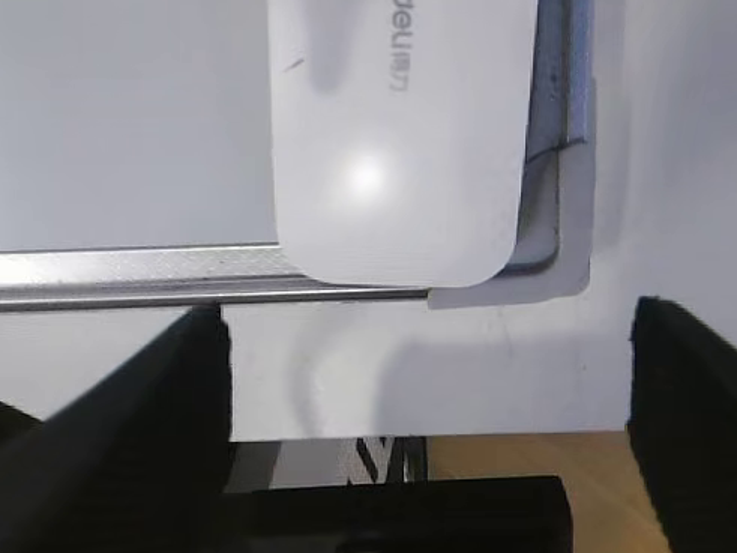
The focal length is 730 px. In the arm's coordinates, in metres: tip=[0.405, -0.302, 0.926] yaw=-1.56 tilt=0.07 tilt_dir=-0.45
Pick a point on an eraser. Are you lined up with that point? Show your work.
Eraser: pixel (404, 57)
Going straight down, the gripper lands at: (415, 195)
Offset right in the image ≈ -0.003 m
Offset up in the image ≈ 0.034 m
Image right, in the arm's axes = (cos(yaw), sin(yaw)) = (cos(-1.56), sin(-1.56)) = (0.011, -1.000)
Image up, in the arm's axes = (-sin(yaw), cos(yaw)) = (1.000, 0.011)
Move = offset right × image right + offset up × image up = -0.003 × (0.011, -1.000) + 0.034 × (1.000, 0.011) = (0.034, 0.003) m
New position = tip + move = (0.405, -0.302) + (0.034, 0.003) = (0.439, -0.299) m
Distance to move = √(0.034² + 0.003²) = 0.034 m
Lined up (within 0.02 m)? 0.034 ≥ 0.02, so no
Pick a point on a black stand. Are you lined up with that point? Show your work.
Black stand: pixel (404, 522)
Going straight down, the gripper lands at: (415, 195)
Offset right in the image ≈ -0.004 m
Offset up in the image ≈ -0.144 m
Image right, in the arm's axes = (cos(yaw), sin(yaw)) = (cos(-1.56), sin(-1.56)) = (0.011, -1.000)
Image up, in the arm's axes = (-sin(yaw), cos(yaw)) = (1.000, 0.011)
Move = offset right × image right + offset up × image up = -0.004 × (0.011, -1.000) + (-0.144) × (1.000, 0.011) = (-0.144, 0.002) m
New position = tip + move = (0.405, -0.302) + (-0.144, 0.002) = (0.261, -0.300) m
Distance to move = √((-0.144)² + 0.002²) = 0.144 m
Lined up (within 0.02 m)? 0.144 ≥ 0.02, so no
